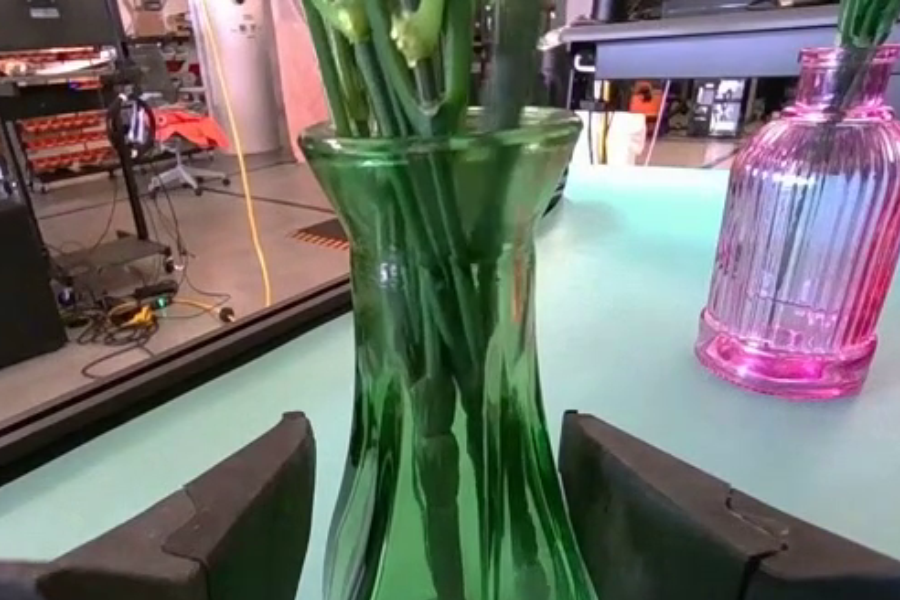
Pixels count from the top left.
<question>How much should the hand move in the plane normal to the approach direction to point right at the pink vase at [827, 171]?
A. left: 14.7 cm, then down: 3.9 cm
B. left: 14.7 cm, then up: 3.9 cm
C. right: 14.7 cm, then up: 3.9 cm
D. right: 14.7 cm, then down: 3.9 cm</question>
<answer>C.</answer>
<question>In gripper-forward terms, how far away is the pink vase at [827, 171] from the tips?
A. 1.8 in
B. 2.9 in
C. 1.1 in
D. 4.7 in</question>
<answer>D.</answer>
